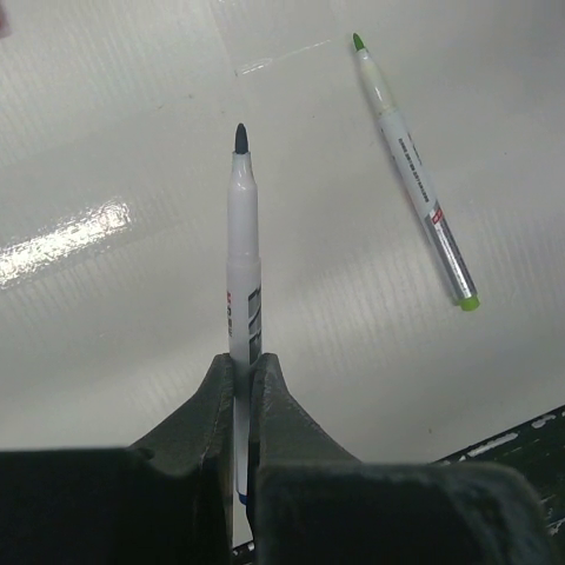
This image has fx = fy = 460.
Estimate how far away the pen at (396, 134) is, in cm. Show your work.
Physical size ≈ 13.5 cm
Edges: (353, 34), (472, 310)
Size in pixels = √((472 − 353)² + (310 − 34)²) = 301 px
Distance = focal length × physical size / size in pixels = 460 × 13.5 / 301 = 20.6 cm
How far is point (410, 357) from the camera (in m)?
0.228
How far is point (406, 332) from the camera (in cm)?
22.5
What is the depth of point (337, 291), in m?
0.216
